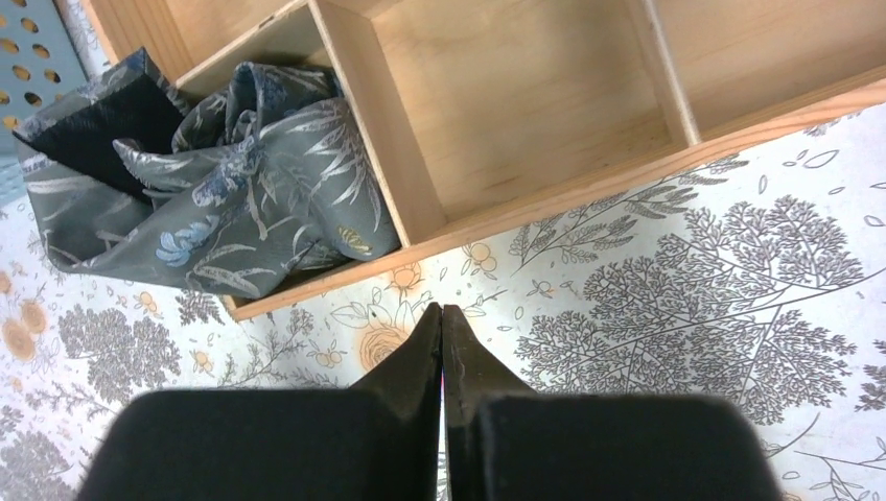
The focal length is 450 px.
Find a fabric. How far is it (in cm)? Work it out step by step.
Position in the image: (213, 197)
Endpoints: (40, 228), (355, 121)
Size in pixels = sqrt((355 - 40)^2 + (228 - 121)^2) = 333 px
True size: about 13.4 cm
Distance from the camera = focal length * true size / size in pixels = 450 * 13.4 / 333 = 18.1 cm
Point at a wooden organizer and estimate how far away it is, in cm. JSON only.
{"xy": [533, 104], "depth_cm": 20.2}
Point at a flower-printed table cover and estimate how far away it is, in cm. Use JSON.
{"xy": [699, 284], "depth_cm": 20.4}
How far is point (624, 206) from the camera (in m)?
0.206
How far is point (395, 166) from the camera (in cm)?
19.6
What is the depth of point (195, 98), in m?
0.221
